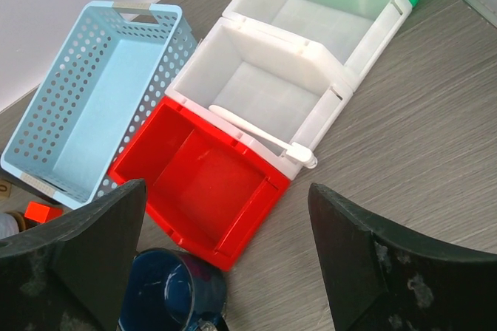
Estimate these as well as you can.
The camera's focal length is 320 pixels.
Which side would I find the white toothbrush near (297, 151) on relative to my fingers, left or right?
right
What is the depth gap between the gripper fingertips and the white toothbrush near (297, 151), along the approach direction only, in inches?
5.0 inches
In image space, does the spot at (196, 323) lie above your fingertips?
no
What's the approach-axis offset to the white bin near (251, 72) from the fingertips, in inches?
11.4 inches
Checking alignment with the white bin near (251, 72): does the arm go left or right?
right
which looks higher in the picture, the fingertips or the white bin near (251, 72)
the white bin near (251, 72)
